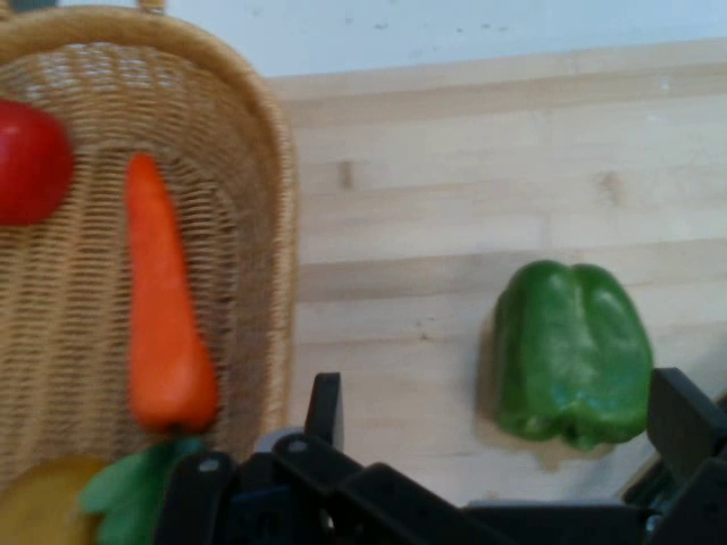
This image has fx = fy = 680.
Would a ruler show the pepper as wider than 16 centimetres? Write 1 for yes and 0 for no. 0
